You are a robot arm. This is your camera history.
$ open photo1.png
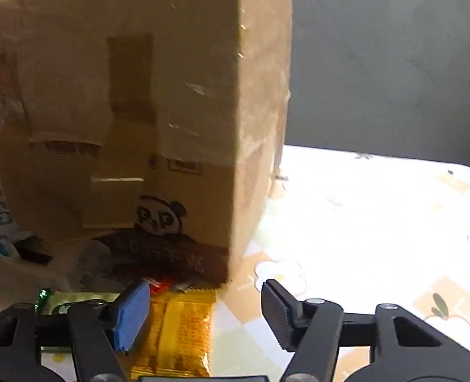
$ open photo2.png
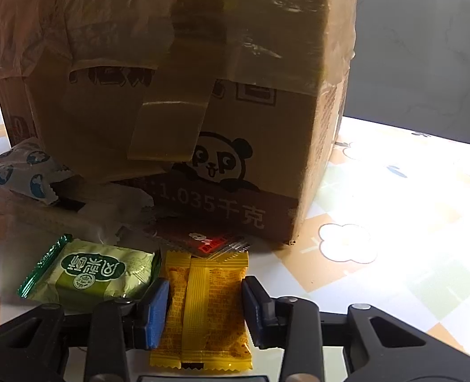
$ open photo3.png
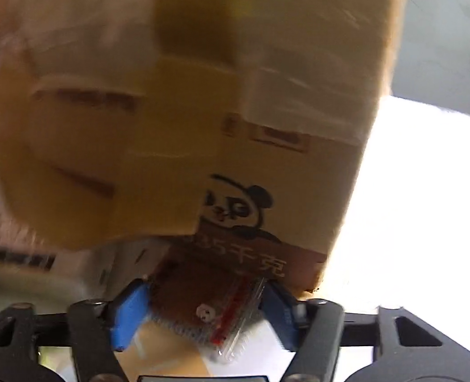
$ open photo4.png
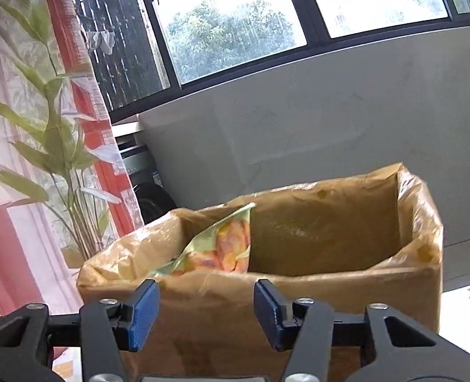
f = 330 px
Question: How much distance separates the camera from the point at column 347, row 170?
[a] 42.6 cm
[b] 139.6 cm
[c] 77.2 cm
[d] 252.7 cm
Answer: [b] 139.6 cm

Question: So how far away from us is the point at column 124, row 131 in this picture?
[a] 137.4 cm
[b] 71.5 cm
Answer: [a] 137.4 cm

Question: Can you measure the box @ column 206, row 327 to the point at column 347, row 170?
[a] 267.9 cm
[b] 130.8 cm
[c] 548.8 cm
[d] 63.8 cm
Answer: [b] 130.8 cm

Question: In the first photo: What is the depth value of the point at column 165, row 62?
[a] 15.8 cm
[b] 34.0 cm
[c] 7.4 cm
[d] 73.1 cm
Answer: [a] 15.8 cm

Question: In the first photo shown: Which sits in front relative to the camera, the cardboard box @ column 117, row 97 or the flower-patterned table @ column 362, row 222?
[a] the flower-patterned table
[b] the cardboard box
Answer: [b] the cardboard box

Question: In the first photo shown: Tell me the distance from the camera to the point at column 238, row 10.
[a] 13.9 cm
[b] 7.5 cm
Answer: [a] 13.9 cm

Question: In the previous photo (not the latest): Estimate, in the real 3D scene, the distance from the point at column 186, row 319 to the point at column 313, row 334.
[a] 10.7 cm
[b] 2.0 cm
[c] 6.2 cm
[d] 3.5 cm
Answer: [a] 10.7 cm

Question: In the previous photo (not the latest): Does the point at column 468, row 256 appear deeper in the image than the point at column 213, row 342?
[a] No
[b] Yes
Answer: [b] Yes

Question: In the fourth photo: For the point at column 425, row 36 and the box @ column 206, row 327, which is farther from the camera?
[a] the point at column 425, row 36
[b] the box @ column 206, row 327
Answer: [a] the point at column 425, row 36

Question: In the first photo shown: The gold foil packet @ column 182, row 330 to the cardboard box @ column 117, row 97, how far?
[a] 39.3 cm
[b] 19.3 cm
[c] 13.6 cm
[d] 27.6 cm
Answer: [c] 13.6 cm

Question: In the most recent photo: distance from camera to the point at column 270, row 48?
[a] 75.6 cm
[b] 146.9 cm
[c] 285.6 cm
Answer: [b] 146.9 cm

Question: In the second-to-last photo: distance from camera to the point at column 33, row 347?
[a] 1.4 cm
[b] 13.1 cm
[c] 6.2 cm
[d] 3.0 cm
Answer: [c] 6.2 cm

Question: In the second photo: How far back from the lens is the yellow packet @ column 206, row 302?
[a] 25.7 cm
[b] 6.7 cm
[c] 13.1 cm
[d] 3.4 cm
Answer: [c] 13.1 cm

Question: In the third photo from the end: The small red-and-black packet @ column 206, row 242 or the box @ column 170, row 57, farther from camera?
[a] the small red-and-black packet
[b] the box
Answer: [a] the small red-and-black packet

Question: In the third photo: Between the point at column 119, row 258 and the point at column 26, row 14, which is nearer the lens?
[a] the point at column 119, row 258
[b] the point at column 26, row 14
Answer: [b] the point at column 26, row 14

